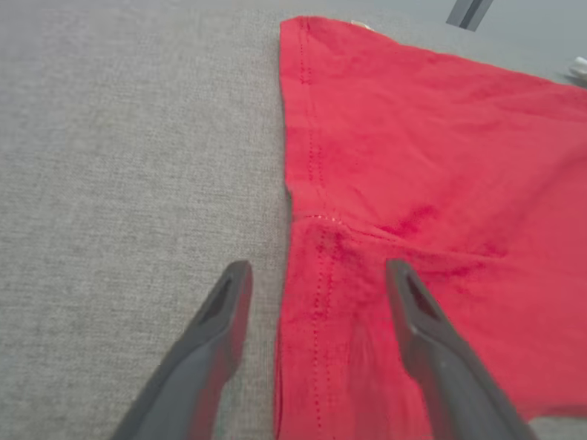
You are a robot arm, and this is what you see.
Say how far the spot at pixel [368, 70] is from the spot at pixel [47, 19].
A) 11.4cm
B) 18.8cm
B) 18.8cm
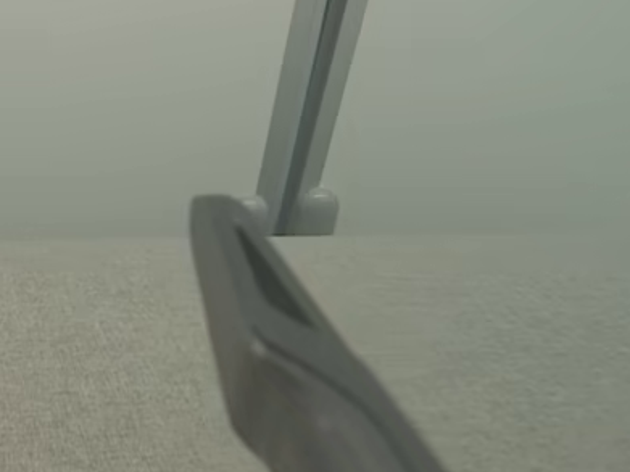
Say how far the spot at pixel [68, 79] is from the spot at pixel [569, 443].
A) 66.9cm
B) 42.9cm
B) 42.9cm
